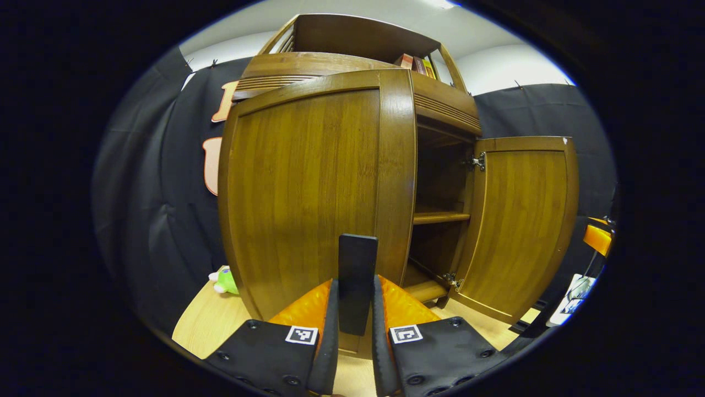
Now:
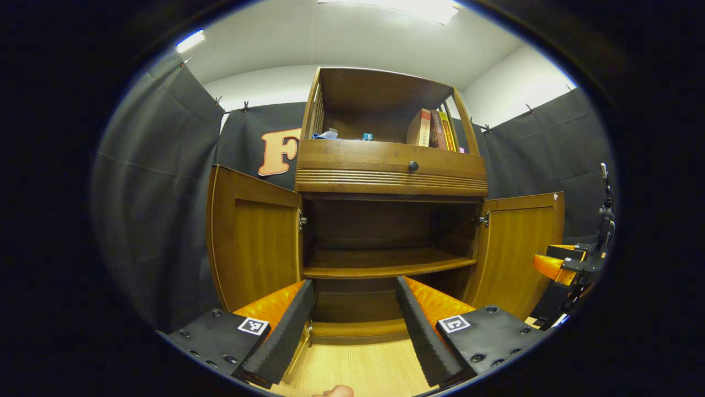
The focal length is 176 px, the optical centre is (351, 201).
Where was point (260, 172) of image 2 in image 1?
[213, 119]
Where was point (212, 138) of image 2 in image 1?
[173, 94]
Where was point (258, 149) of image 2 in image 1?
[215, 99]
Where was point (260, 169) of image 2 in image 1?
[214, 115]
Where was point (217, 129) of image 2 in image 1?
[179, 86]
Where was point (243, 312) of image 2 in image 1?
on the gripper
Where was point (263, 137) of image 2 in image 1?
[223, 86]
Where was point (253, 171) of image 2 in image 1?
[206, 120]
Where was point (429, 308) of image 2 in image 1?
on the gripper
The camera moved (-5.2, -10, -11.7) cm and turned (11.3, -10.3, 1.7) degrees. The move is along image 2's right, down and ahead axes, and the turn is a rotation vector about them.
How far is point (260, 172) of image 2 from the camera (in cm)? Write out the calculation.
Match in image 1: (213, 119)
Lens distortion: too large to triangulate
Depth ≈ 87.3 cm
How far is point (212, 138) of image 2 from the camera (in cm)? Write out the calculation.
Match in image 1: (173, 94)
Lens distortion: too large to triangulate
Depth ≈ 74.2 cm
